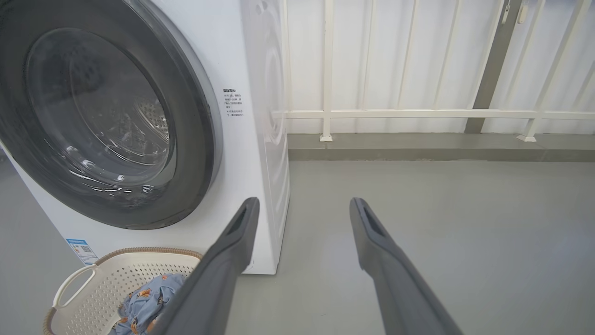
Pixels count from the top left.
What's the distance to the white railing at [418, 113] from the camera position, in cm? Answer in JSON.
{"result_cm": 117}
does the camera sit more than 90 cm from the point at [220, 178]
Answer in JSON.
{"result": false}
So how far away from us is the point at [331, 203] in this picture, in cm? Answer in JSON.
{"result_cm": 90}
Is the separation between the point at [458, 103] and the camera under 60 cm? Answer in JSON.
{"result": false}
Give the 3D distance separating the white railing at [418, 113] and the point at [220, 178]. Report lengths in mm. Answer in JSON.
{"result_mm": 1096}
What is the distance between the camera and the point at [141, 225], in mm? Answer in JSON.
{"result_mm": 492}
